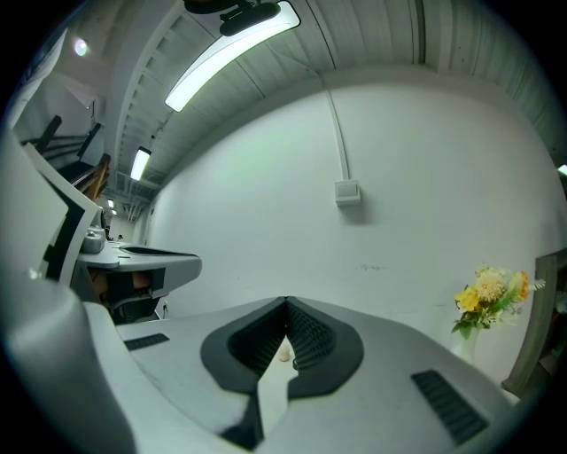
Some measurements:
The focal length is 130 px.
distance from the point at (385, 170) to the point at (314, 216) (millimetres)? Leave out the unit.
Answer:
334
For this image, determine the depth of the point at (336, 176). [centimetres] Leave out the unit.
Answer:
50.3
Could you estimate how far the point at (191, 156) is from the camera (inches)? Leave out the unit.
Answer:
54.9
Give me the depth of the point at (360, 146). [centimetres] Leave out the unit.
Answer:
47.3
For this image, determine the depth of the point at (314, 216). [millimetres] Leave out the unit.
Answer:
515
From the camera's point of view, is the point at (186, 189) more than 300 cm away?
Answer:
No
